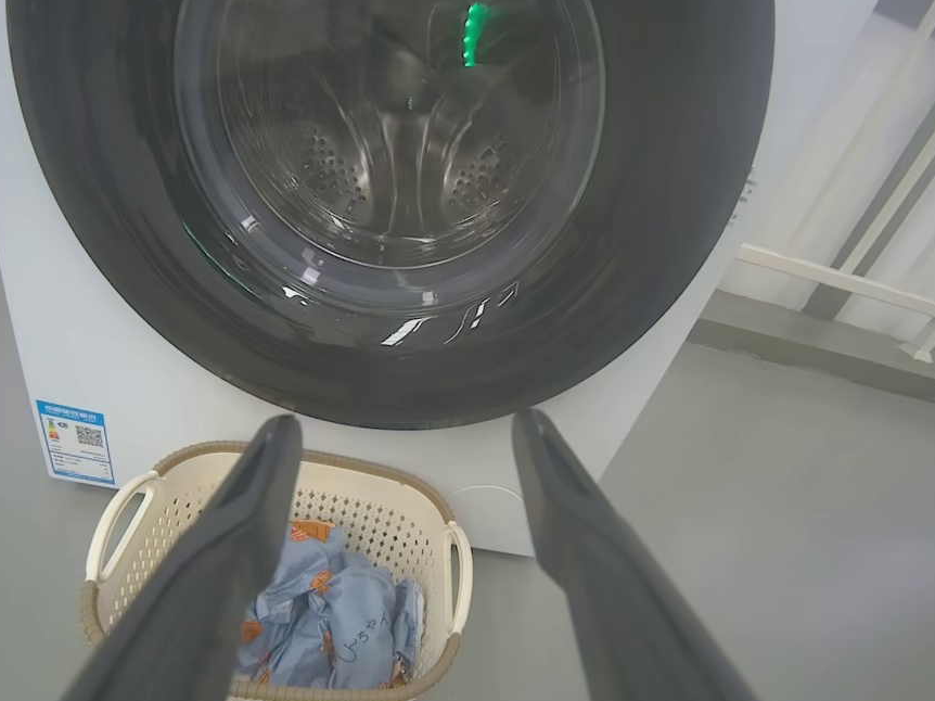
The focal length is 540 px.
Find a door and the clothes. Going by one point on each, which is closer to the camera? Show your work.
Door: pixel (681, 169), depth ≈ 35.3 cm
Clothes: pixel (336, 626), depth ≈ 45.5 cm
Depths: 35.3 < 45.5
Closer: door
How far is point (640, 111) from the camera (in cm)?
35.0
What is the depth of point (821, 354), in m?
1.317
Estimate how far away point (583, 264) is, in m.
0.405
